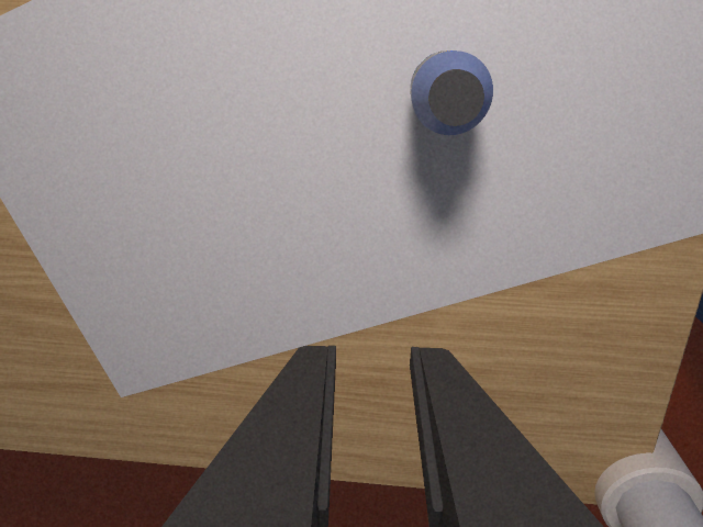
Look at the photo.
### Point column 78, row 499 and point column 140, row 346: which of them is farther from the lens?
Point column 78, row 499

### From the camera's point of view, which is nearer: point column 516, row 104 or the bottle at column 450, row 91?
The bottle at column 450, row 91

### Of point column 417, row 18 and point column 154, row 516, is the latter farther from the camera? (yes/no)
Yes

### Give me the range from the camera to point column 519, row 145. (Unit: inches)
Roughly 15.8 inches

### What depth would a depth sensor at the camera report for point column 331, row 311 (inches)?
Roughly 18.4 inches

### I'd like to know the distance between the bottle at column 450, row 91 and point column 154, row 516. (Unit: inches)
Roughly 64.9 inches

